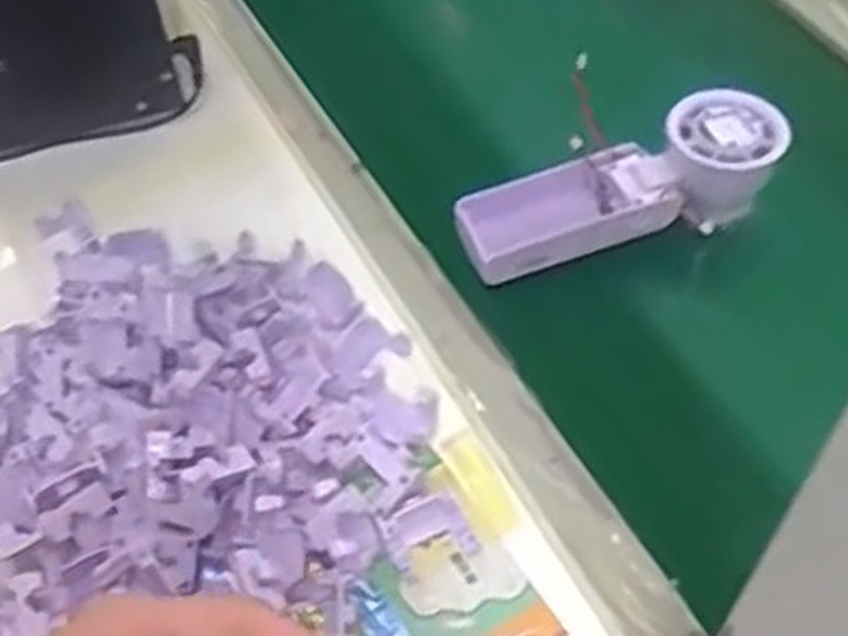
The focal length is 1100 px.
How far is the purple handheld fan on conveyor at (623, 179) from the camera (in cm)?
56.8
